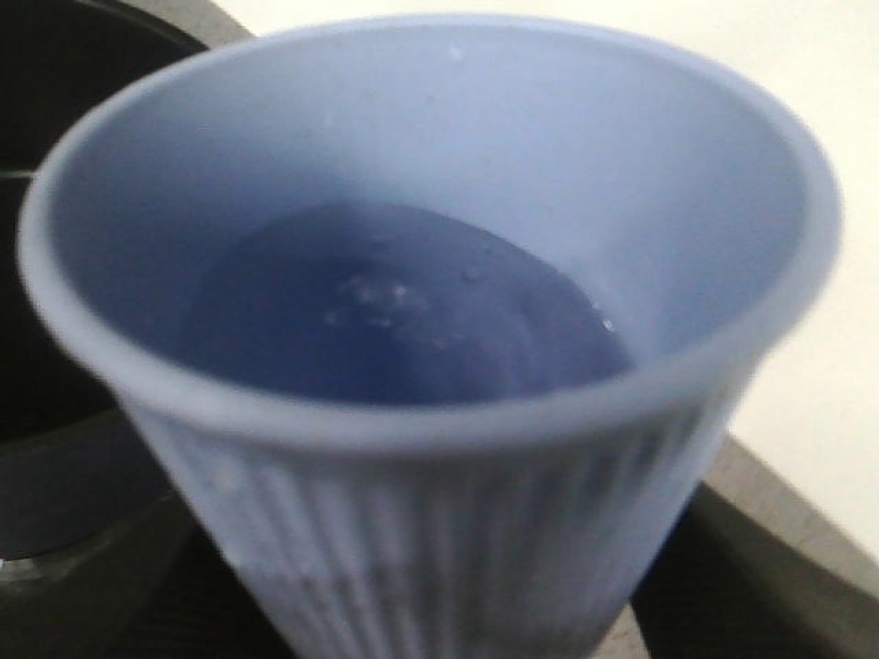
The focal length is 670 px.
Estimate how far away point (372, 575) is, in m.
0.060
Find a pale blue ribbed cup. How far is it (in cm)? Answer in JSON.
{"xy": [486, 529], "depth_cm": 5.5}
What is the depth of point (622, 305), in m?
0.103
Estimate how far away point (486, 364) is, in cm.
11.8
